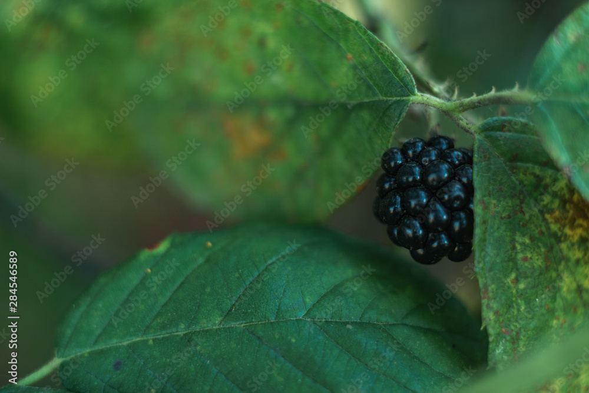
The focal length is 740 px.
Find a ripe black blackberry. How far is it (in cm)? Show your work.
Location: (428, 199)
Opposite edges: (417, 138), (437, 261)
Size in pixels = sqrt((437 - 417)**2 + (261 - 138)**2) = 125 px
True size ~ 1.7 cm
Depth = focal length * true size / size in pixels = 740 * 1.7 / 125 = 10.1 cm
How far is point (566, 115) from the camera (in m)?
0.088
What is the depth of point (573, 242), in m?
0.098
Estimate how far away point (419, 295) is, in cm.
10.6
